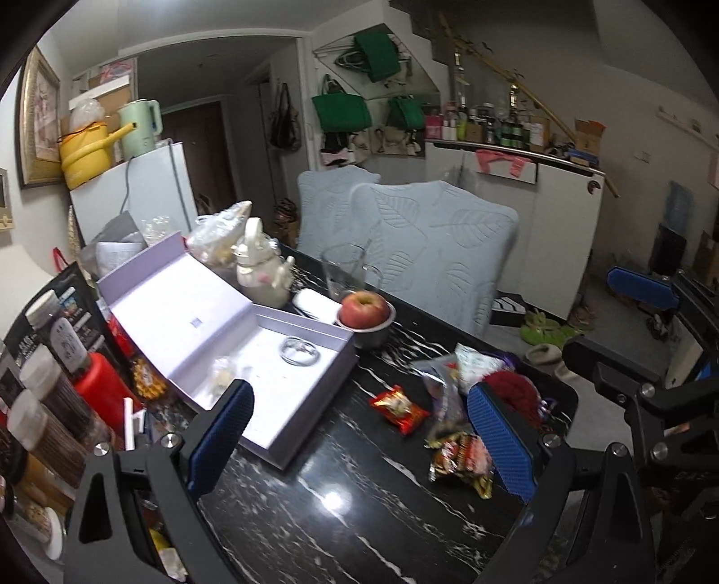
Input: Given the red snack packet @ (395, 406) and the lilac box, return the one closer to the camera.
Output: The red snack packet.
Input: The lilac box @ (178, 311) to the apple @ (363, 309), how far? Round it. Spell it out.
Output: Thirteen inches.
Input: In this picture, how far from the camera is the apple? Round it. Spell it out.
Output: Seventeen inches.
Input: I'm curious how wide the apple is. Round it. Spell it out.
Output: Three inches.
